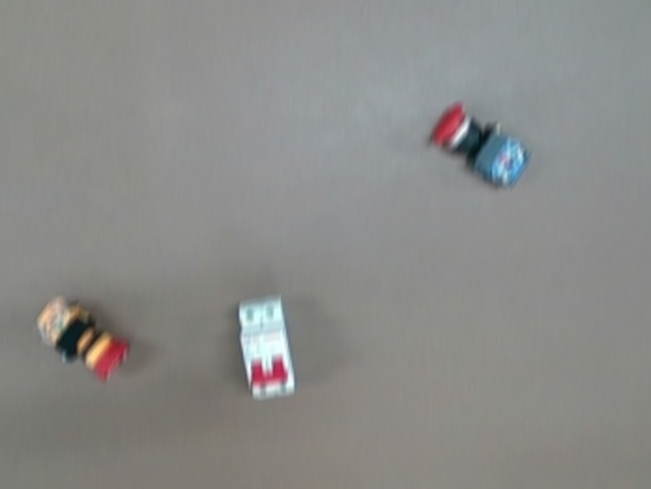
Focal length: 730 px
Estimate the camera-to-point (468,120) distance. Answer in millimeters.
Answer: ~611 mm.
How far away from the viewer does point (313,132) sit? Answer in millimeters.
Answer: ~638 mm.
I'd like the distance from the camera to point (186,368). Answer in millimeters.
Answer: ~654 mm.
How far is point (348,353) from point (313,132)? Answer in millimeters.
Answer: ~200 mm.
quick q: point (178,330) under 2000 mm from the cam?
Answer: Yes.
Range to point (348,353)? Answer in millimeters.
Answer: ~659 mm.
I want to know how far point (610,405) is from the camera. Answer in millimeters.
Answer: ~672 mm.
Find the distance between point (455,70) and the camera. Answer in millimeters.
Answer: ~638 mm.
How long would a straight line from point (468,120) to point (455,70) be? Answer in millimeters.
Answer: ~56 mm.
